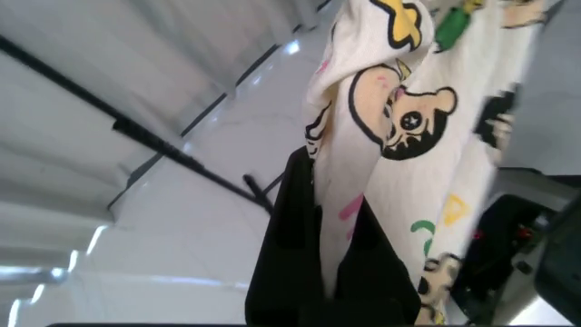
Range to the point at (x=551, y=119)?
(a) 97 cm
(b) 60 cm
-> a
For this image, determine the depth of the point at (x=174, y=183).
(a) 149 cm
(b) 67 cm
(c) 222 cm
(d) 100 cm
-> a
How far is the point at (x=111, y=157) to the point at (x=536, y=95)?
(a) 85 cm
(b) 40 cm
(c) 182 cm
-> c
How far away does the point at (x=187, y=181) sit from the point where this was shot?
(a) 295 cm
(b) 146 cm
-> b
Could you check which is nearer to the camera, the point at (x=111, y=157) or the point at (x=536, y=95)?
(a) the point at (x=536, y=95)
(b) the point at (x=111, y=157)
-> a
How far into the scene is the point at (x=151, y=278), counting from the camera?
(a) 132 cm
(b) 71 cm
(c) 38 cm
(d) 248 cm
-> a
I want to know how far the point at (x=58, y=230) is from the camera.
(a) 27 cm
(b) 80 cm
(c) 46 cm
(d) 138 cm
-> d
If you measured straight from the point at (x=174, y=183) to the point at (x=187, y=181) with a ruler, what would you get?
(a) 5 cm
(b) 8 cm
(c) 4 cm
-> b
